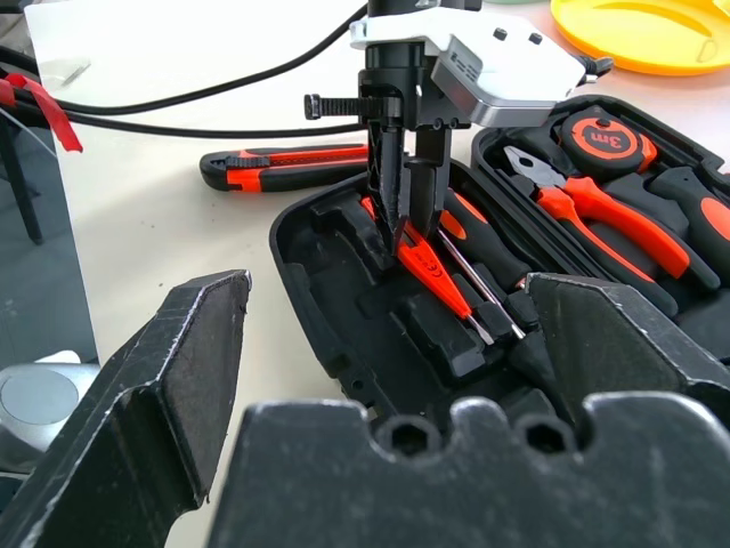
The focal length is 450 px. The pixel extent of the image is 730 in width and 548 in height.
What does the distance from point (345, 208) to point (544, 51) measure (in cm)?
14.3

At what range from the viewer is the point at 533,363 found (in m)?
0.219

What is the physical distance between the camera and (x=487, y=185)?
0.932ft

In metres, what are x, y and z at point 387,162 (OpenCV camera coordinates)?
(0.013, -0.054, 0.229)

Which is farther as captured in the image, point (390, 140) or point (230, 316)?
point (390, 140)

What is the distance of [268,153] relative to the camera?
1.072 feet

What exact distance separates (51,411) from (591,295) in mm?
339

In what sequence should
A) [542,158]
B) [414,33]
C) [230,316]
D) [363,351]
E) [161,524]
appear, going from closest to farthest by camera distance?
[161,524] → [230,316] → [414,33] → [363,351] → [542,158]

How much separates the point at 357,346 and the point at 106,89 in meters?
0.352

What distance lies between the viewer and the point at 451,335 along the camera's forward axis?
22.8 cm

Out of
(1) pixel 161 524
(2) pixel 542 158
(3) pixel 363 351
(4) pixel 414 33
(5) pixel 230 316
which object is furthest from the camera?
(2) pixel 542 158

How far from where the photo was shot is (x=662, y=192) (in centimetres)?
28.5

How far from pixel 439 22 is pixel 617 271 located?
159mm

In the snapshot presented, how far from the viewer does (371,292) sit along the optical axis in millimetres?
260

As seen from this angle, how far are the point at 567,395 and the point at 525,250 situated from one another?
184mm

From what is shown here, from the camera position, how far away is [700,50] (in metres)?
0.427

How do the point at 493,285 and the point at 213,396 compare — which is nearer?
the point at 213,396

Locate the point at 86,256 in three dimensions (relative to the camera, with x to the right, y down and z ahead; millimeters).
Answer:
(-180, -9, 293)

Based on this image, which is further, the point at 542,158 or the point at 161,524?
the point at 542,158

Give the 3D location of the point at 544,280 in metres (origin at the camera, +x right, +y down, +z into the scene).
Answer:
(0.038, 0.002, 0.094)

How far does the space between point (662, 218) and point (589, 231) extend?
0.049 meters

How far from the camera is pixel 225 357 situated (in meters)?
0.083

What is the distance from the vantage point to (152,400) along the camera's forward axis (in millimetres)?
58
